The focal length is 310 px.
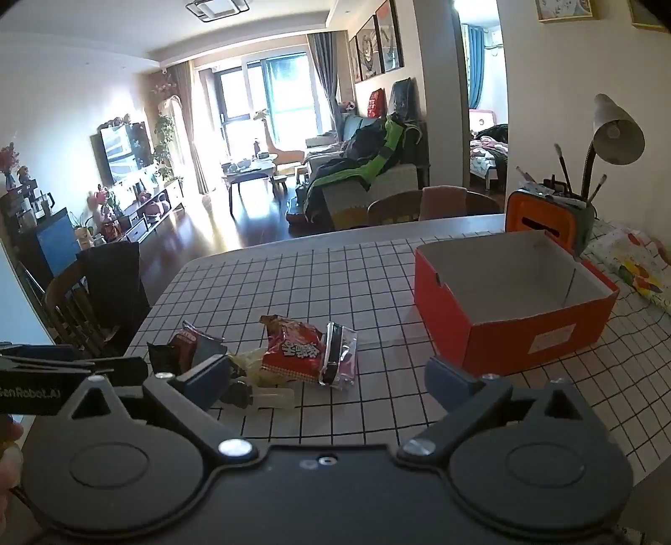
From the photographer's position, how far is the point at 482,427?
65 millimetres

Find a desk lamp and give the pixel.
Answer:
[617, 134]

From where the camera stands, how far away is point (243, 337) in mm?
520

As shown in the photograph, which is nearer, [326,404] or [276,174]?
[326,404]

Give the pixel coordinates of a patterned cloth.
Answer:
(634, 268)

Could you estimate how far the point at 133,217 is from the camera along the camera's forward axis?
2943 mm

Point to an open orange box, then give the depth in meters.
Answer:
[503, 331], 0.315 meters

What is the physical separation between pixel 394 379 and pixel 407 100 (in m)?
2.361

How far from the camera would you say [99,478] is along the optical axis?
0.038 metres

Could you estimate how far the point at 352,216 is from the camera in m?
2.190

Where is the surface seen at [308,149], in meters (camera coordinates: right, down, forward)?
(-0.335, -2.094, 4.471)

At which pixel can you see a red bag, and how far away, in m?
[293, 348], 0.407 m

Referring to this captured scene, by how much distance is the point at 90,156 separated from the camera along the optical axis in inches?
94.28

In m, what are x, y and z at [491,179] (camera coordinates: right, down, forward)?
(1.878, -1.236, 3.134)

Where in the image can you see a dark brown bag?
(163, 357)

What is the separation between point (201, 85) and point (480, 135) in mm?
4187

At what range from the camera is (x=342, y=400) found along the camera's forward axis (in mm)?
386

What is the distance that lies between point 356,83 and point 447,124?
2.454 metres

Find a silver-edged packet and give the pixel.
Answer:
[340,355]

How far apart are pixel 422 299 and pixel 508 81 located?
1.200 metres

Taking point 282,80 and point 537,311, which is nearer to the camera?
point 537,311

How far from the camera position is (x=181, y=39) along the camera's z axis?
3002 mm

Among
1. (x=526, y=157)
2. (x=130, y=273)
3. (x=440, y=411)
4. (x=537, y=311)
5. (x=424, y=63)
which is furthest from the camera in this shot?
(x=424, y=63)
